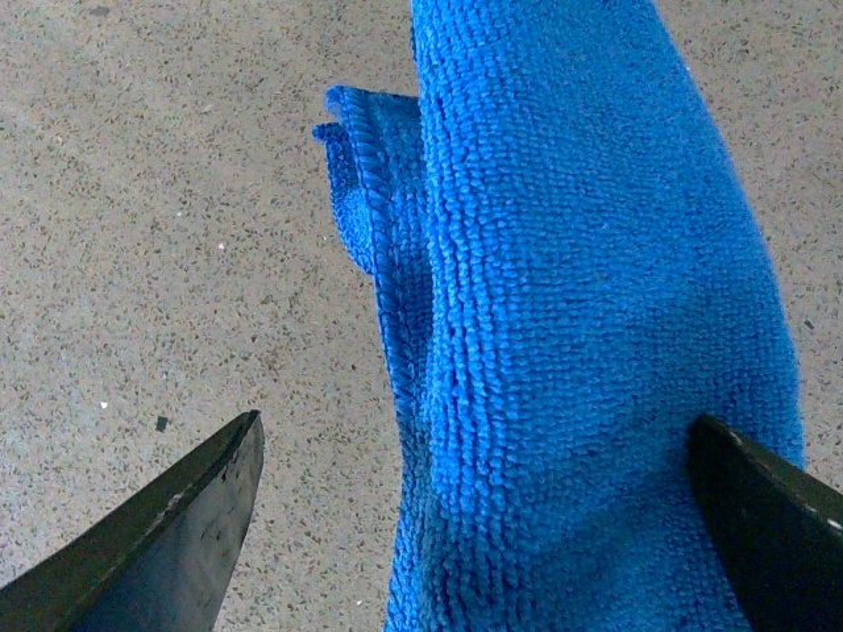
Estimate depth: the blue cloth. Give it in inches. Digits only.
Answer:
3.5
